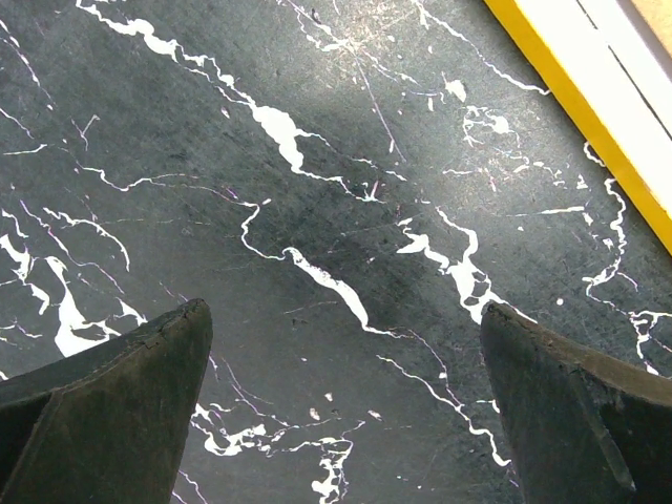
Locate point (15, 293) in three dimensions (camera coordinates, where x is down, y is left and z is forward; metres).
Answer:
(0.018, 0.136, 0.196)

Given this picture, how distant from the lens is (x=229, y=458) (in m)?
0.22

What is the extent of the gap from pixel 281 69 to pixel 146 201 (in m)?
0.07

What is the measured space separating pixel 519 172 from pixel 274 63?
10.3cm

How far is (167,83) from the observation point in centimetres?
17.1

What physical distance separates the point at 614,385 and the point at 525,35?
13.0 cm

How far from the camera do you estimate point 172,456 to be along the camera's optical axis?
0.12 meters

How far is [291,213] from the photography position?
0.18 meters

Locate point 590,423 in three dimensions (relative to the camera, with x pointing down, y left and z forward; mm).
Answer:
(31, -46, 79)

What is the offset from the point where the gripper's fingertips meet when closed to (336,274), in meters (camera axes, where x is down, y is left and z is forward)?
(-0.010, 0.003, 0.043)

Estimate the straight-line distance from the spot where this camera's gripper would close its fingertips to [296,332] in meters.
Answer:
0.06

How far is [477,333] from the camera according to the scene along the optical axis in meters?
0.20

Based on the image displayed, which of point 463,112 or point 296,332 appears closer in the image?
point 463,112

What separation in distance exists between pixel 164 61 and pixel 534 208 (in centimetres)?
15.4

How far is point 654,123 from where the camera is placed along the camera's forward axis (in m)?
0.17

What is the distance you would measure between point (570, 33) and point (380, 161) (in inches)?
3.14

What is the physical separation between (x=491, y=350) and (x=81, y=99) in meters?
0.17

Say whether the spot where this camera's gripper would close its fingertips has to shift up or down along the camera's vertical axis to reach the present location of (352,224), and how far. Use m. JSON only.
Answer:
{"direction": "up", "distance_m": 0.030}

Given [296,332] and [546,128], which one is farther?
[296,332]

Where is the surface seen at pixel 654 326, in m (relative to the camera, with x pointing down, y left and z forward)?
(0.033, -0.144, 0.197)

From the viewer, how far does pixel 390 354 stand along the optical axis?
0.665 ft

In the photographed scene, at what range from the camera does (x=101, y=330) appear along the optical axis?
0.20 metres

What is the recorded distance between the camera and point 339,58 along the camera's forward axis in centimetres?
16.7

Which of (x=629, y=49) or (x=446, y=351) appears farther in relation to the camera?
(x=446, y=351)

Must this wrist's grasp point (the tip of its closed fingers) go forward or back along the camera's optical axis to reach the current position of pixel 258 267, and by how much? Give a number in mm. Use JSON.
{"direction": "forward", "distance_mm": 42}
